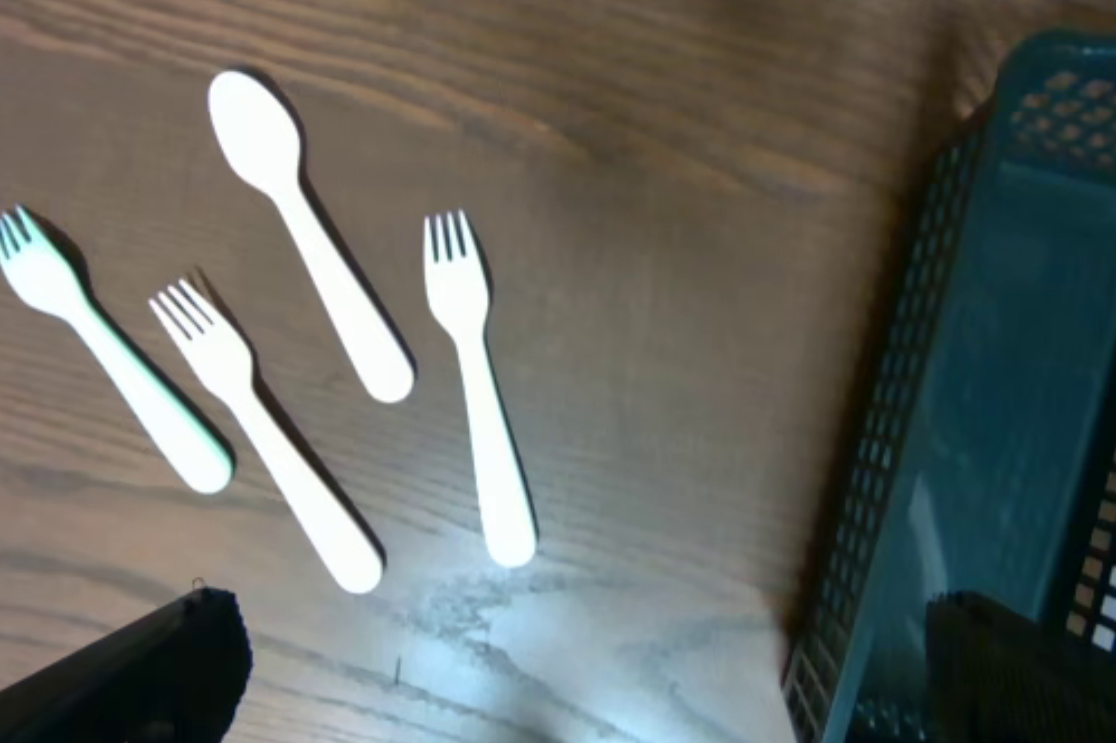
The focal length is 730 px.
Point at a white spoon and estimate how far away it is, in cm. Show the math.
Location: (251, 121)
Edges: (227, 72), (388, 402)
Apparent size = √((388 − 227)² + (402 − 72)²) = 367 px
Real size ≈ 16.2 cm
Distance = focal length × real size / apparent size = 730 × 16.2 / 367 = 32.2 cm
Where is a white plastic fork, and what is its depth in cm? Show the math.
Location: (206, 339)
Edges: (172, 286), (374, 585)
Apparent size = √((374 − 172)² + (585 − 286)²) = 361 px
Real size ≈ 16.4 cm
Distance = focal length × real size / apparent size = 730 × 16.4 / 361 = 33.2 cm
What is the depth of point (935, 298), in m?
0.255
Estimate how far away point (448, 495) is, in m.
0.330
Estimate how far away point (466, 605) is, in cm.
33.1
